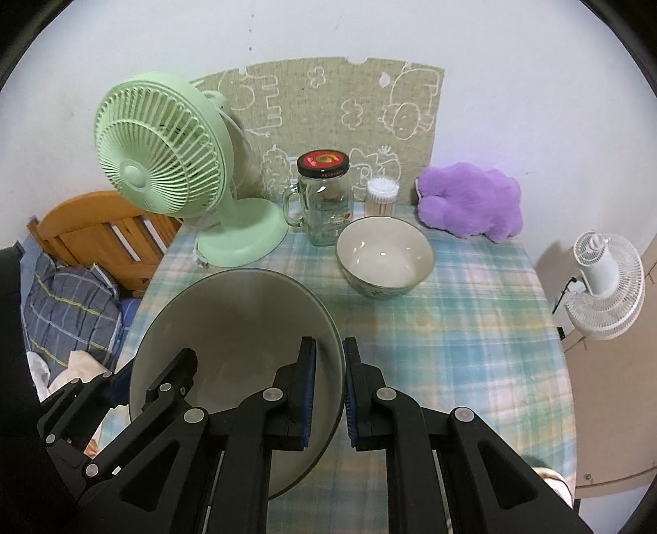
Tell me whether the spot at (294, 288) is closer to the camera than the spot at (247, 137).
[A] Yes
[B] No
A
What is the Euclidean distance between the spot at (476, 280) and the spot at (331, 222)?
[A] 249mm
[B] 151mm
[C] 410mm
[D] 674mm
A
Tell me the distance between the camera and the spot at (182, 252).
[A] 213mm
[B] 851mm
[C] 425mm
[D] 106mm
C
Which has the larger distance to the camera, the spot at (174, 212) or the spot at (331, 222)?
[A] the spot at (331, 222)
[B] the spot at (174, 212)
A
So how far away from us is the spot at (415, 355) in this picture?
[A] 648mm
[B] 964mm
[C] 436mm
[D] 293mm
D
Quick check: how far is the spot at (174, 212) from the spot at (294, 288)?
[A] 252mm
[B] 126mm
A
Estimate how far the spot at (247, 137) lies from the spot at (415, 355) in the physical scene.
[A] 1666mm
[B] 3218mm
[C] 447mm
[D] 863mm
C
